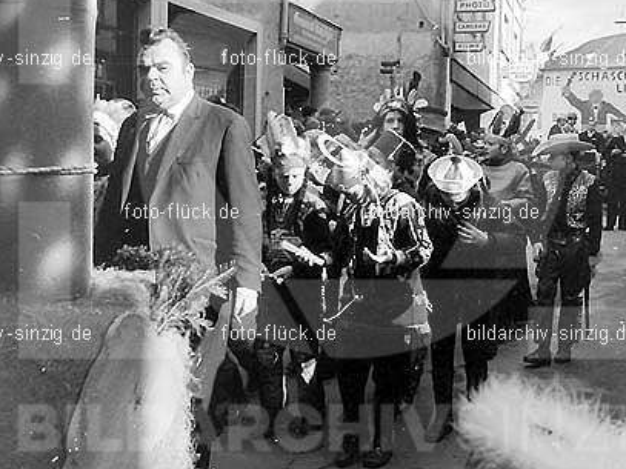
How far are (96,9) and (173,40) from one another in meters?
0.52

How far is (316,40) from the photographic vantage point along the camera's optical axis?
2944 millimetres

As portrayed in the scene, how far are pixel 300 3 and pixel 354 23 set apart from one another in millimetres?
237

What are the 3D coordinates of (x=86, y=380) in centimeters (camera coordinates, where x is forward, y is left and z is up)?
(191, 49, -32)

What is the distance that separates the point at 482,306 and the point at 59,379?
2.20m

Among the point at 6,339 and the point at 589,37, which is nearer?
the point at 6,339

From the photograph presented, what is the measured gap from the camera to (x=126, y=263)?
2.33m

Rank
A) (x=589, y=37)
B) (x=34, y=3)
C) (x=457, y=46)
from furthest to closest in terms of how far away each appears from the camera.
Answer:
1. (x=457, y=46)
2. (x=589, y=37)
3. (x=34, y=3)

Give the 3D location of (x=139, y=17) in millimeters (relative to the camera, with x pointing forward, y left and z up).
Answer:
(2496, 496, 621)

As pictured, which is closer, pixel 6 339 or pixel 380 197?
pixel 6 339

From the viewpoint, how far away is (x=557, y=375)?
2484 mm

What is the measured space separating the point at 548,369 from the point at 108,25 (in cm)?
161

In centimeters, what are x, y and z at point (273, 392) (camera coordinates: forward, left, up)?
(317, 14, -57)

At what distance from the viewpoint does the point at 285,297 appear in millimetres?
3112

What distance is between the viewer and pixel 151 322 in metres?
2.01

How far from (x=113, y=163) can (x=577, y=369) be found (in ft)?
4.76

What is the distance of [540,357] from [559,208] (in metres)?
1.14

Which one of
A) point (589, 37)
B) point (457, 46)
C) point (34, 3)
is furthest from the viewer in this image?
point (457, 46)

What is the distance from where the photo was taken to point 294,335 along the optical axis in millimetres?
3339

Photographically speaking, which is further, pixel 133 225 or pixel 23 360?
pixel 133 225

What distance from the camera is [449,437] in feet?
11.4

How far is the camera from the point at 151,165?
2.52 meters

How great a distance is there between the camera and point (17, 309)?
192cm
